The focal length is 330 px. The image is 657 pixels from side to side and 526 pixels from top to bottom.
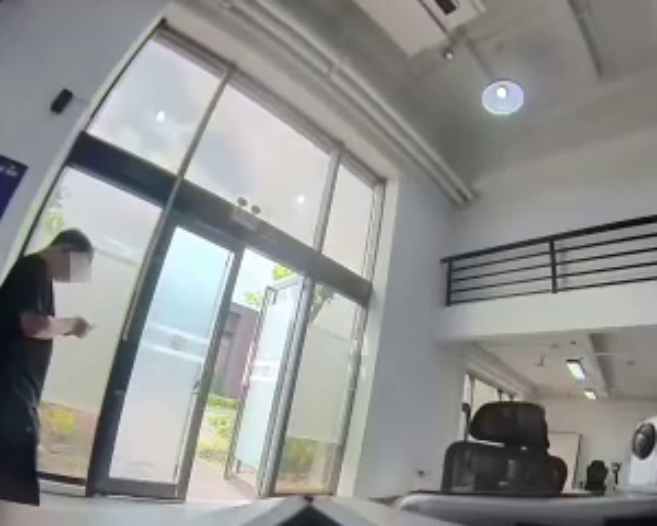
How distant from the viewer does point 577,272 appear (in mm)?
3461

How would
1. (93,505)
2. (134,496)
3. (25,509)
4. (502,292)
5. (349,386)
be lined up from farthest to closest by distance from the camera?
(502,292)
(349,386)
(134,496)
(93,505)
(25,509)

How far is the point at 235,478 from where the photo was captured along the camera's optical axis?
276.1 centimetres

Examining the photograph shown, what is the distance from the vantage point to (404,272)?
13.637ft

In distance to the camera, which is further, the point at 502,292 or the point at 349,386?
the point at 502,292

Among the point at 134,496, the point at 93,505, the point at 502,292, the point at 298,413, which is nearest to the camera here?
the point at 93,505

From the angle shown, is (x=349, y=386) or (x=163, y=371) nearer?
(x=163, y=371)

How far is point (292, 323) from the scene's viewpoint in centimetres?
324.5

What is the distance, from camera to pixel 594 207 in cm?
361.6

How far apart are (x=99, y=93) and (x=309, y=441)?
3743mm

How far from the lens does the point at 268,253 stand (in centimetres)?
320.0

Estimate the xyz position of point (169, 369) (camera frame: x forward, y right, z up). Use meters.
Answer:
(2.360, -1.269, -0.819)

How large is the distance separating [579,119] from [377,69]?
2.942 metres

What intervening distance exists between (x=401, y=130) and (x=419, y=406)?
3511 mm

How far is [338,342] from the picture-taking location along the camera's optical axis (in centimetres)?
358.5

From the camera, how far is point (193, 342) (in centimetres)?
254.9

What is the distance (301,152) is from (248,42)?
1332 mm

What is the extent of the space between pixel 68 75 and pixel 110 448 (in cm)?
288.7

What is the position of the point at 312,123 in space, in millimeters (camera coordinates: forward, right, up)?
(4041, -184, 1715)

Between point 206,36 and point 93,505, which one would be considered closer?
point 93,505

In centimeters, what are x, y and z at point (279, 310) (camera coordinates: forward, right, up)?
(344.6, -52.0, -49.2)

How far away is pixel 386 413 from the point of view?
345.5 cm

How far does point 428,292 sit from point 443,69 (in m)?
3.067
